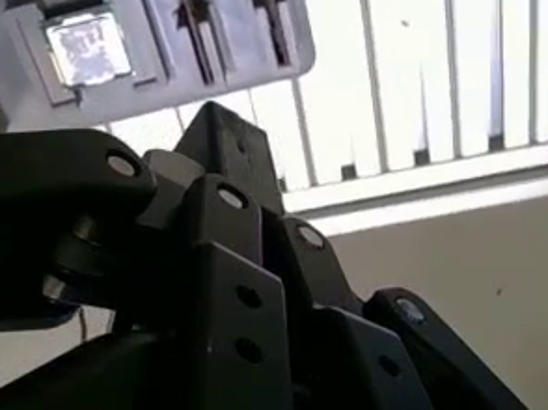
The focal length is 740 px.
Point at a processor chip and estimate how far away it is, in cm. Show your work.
Location: (86, 40)
Endpoints: (77, 13), (97, 84)
Span in the image = √((97 - 77)² + (84 - 13)²) = 74 px
Real span ≈ 3.5 cm
Distance = focal length × real span / span in the image = 740 × 3.5 / 74 = 35.0 cm
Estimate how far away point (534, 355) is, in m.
1.374
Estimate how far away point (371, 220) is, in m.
0.422
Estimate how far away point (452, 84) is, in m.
0.378
